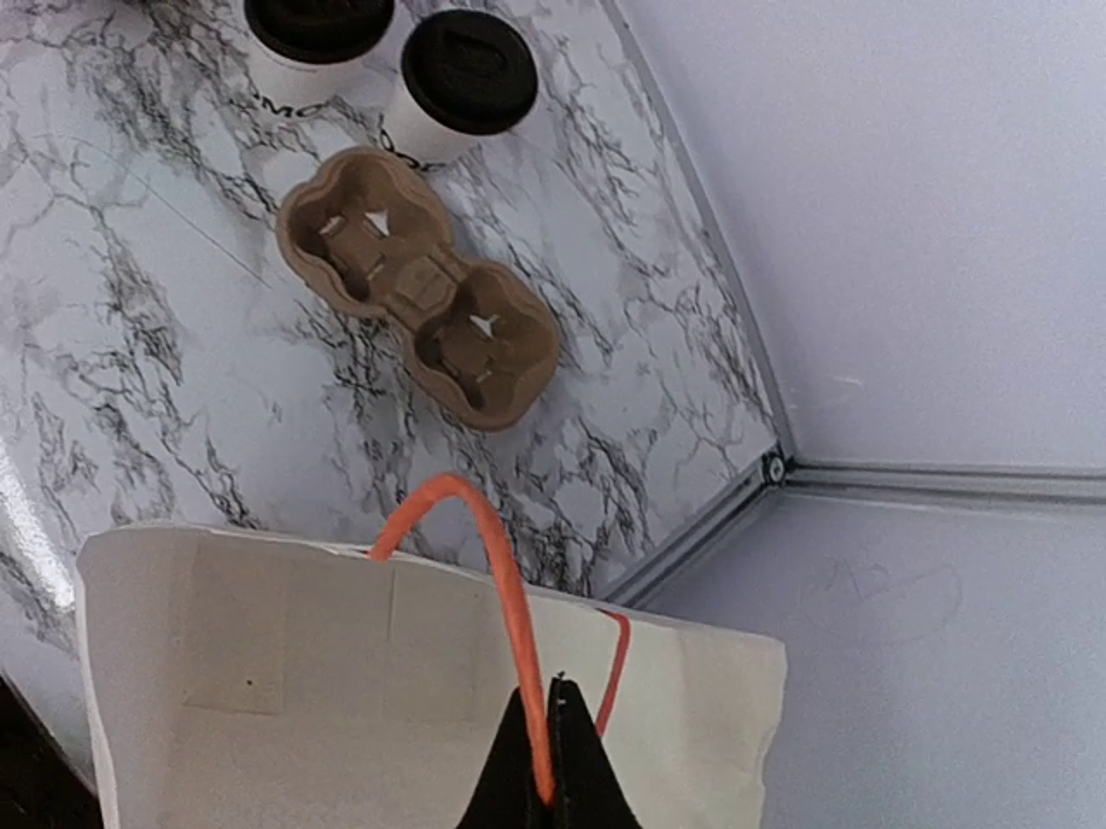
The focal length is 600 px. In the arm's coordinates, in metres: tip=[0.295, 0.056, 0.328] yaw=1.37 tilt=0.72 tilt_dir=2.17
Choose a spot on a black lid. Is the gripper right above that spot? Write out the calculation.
Black lid: at (470, 73)
Spot straight below the gripper: (287, 510)
Offset right in the image ≈ 0.073 m
Offset up in the image ≈ 0.257 m
Image right, in the arm's axes = (cos(yaw), sin(yaw)) = (cos(1.37), sin(1.37)) = (0.199, 0.980)
Image up, in the arm's axes = (-sin(yaw), cos(yaw)) = (-0.980, 0.199)
Move = offset right · image right + offset up · image up = 0.073 · (0.199, 0.980) + 0.257 · (-0.980, 0.199) = (-0.237, 0.123) m
Goal = tip + move = (0.295, 0.056) + (-0.237, 0.123) = (0.058, 0.179) m
Distance to move = √((-0.237)² + 0.123²) = 0.267 m
Lined up (within 0.02 m)? 0.267 ≥ 0.02, so no
